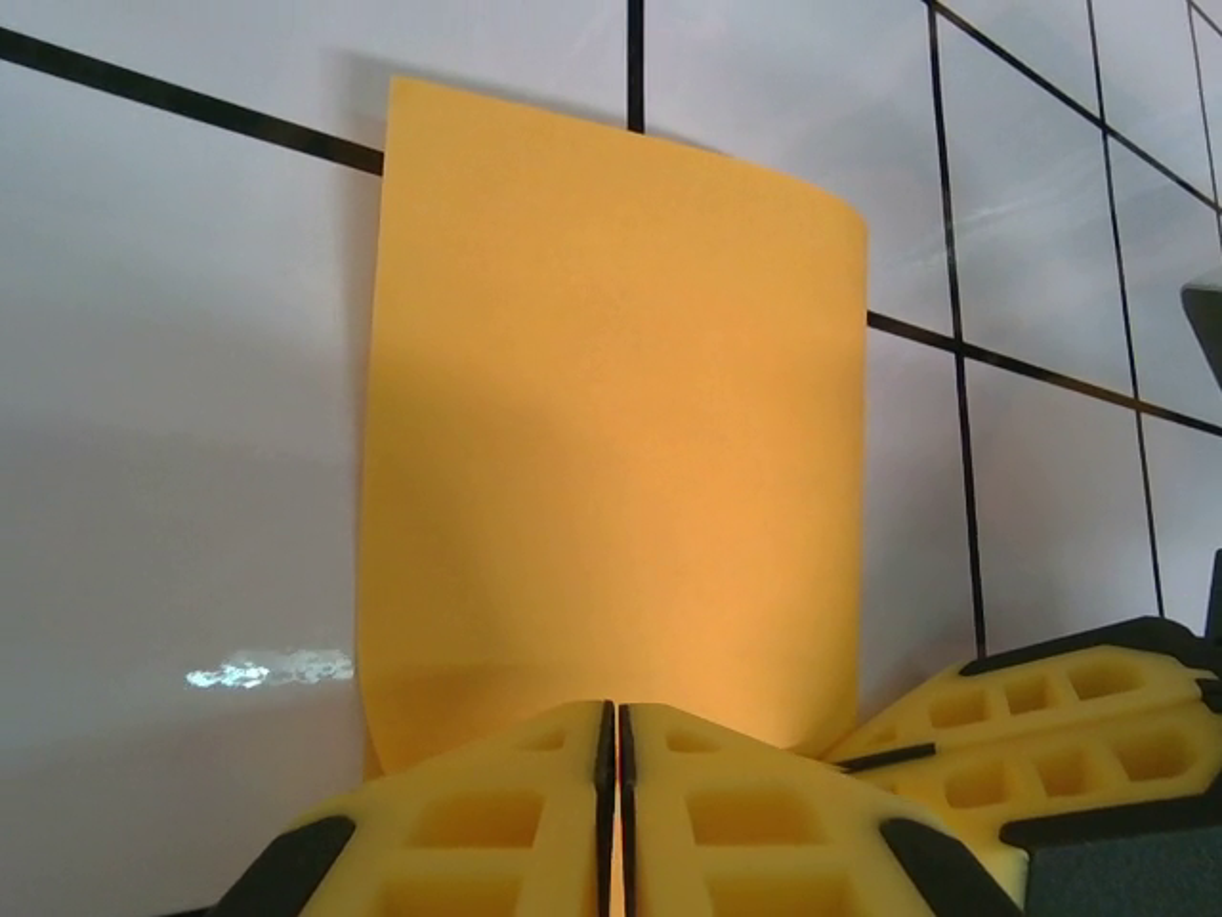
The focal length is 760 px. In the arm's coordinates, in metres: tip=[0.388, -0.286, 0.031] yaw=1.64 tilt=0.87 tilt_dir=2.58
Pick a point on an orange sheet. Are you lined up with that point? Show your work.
Orange sheet: at (613, 482)
Going straight down, the gripper lands at: (532, 719)
Offset right in the image ≈ 0.013 m
Offset up in the image ≈ 0.036 m
Image right, in the arm's axes = (cos(yaw), sin(yaw)) = (cos(1.64), sin(1.64)) = (-0.069, 0.998)
Image up, in the arm's axes = (-sin(yaw), cos(yaw)) = (-0.998, -0.069)
Move = offset right * image right + offset up * image up = 0.013 * (-0.069, 0.998) + 0.036 * (-0.998, -0.069) = (-0.037, 0.010) m
Target = tip + move = (0.388, -0.286) + (-0.037, 0.010) = (0.351, -0.276) m
Length of the move = sqrt((-0.037)^2 + 0.010^2) = 0.038 m
Lined up (within 0.02 m)? 0.038 >= 0.02, so no
